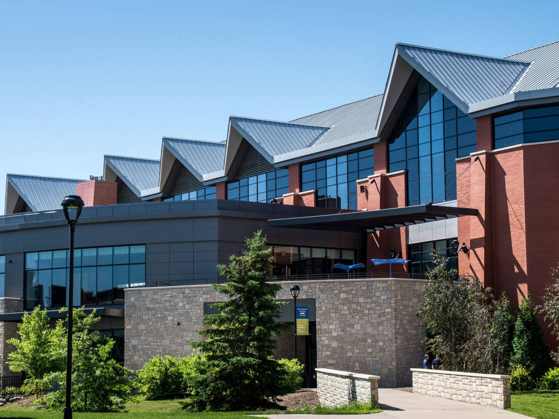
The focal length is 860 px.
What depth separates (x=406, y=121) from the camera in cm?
4486

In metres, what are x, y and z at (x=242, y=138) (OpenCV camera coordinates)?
(-2.41, -4.63, 55.58)

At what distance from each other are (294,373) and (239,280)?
6.91 meters

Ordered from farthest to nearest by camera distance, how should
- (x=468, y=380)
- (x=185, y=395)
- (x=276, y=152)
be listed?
1. (x=276, y=152)
2. (x=185, y=395)
3. (x=468, y=380)

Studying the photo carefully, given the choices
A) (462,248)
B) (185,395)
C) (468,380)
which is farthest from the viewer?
(462,248)

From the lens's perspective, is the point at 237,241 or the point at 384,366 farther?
the point at 237,241

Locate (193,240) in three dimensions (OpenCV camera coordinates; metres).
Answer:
(-4.23, 1.51, 41.93)

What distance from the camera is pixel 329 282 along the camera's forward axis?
3711 centimetres

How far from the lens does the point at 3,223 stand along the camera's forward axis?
151 feet

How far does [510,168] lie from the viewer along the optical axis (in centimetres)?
3875

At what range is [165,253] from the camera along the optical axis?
4223cm

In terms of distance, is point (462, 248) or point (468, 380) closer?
point (468, 380)

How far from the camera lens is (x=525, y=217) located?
37.8 metres

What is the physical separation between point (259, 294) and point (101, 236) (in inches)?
689

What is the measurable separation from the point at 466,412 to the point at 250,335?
25.9 ft

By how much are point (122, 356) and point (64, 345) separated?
11.1 meters

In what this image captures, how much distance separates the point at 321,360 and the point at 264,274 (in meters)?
9.58

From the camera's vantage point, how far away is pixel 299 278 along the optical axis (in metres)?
43.5

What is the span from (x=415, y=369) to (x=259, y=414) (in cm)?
970

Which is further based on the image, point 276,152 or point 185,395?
point 276,152

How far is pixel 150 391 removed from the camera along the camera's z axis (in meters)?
32.8

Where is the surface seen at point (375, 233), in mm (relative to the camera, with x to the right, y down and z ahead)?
(5133, 1271, 46355)

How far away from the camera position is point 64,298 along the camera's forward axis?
44.3 meters
